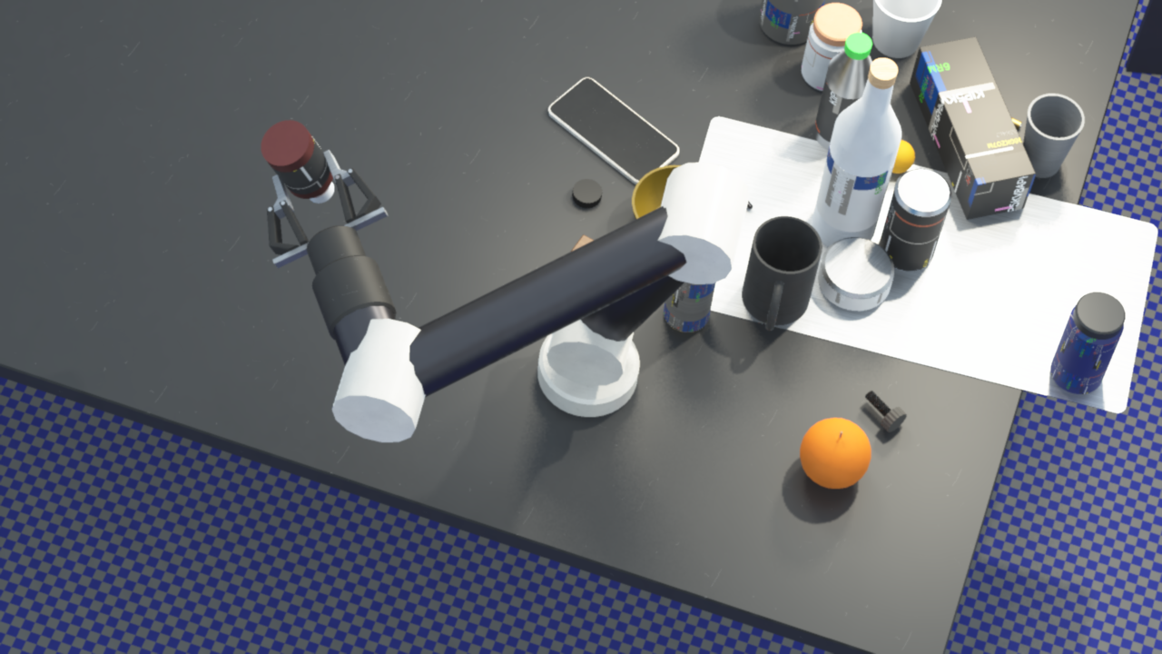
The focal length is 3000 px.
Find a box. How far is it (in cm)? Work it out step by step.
Position in the image: (971, 128)
Edge pixels: (937, 43), (1006, 210)
Apparent span = √((1006 - 937)² + (210 - 43)²) = 181 px
Physical span ≈ 22.1 cm
Depth = focal length · physical span / apparent span = 3000 · 22.1 / 181 = 366.3 cm
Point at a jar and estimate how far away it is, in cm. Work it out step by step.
Position in the image: (1088, 342)
Edge pixels: (1063, 332), (1113, 352)
Apparent span = √((1113 - 1063)² + (352 - 332)²) = 54 px
Physical span ≈ 5.9 cm
Depth = focal length · physical span / apparent span = 3000 · 5.9 / 54 = 327.8 cm
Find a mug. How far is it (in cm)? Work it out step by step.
Position in the image: (781, 271)
Edge pixels: (766, 328), (794, 217)
Apparent span = √((794 - 766)² + (328 - 217)²) = 114 px
Physical span ≈ 13.3 cm
Depth = focal length · physical span / apparent span = 3000 · 13.3 / 114 = 350.0 cm
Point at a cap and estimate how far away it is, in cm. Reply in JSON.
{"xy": [586, 193], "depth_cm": 351.3}
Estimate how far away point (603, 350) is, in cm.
325.4
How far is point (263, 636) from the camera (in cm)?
391.0
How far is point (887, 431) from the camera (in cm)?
337.1
